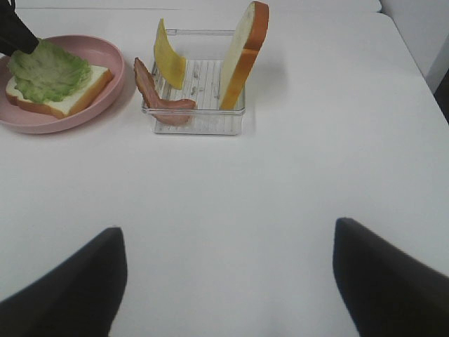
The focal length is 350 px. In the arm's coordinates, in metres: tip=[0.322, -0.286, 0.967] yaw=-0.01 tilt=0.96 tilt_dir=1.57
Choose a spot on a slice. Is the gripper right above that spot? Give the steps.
Slice: at (250, 34)
Spot straight below the gripper: below the picture
Gap right in the picture ≈ 0.034 m
Gap up in the picture ≈ 0.313 m
Picture right, in the arm's axes = (cos(yaw), sin(yaw)) = (cos(-0.01), sin(-0.01)) = (1.000, -0.010)
Picture up, in the arm's axes = (-sin(yaw), cos(yaw)) = (0.010, 1.000)
Move = gap right * picture right + gap up * picture up = 0.034 * (1.000, -0.010) + 0.313 * (0.010, 1.000) = (0.037, 0.313) m
Target = tip + move = (0.322, -0.286) + (0.037, 0.313) = (0.359, 0.027) m
Distance to move = sqrt(0.037^2 + 0.313^2) = 0.315 m
Lined up (within 0.02 m)? 0.315 >= 0.02, so no
